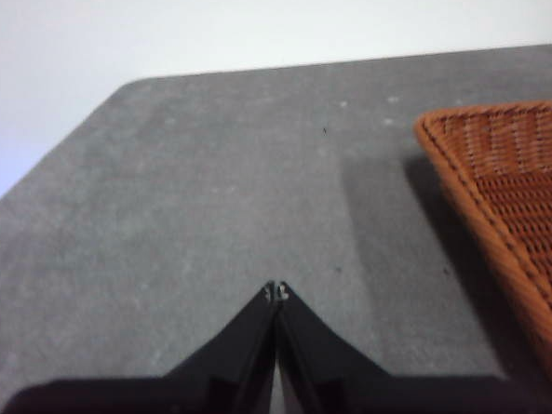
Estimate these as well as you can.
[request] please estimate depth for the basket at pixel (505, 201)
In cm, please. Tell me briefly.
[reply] The basket at pixel (505, 201) sits about 33.7 centimetres away.
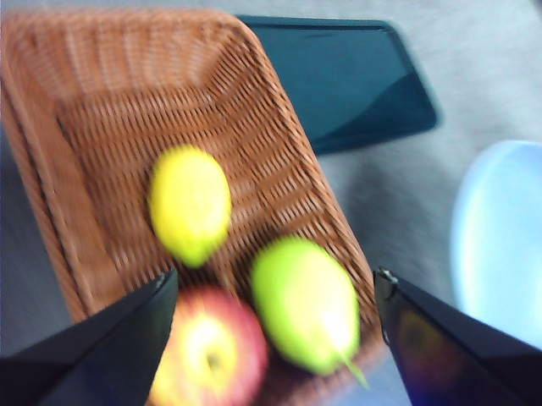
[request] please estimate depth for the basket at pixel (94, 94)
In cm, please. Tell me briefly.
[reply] The basket at pixel (94, 94) sits about 30.2 centimetres away.
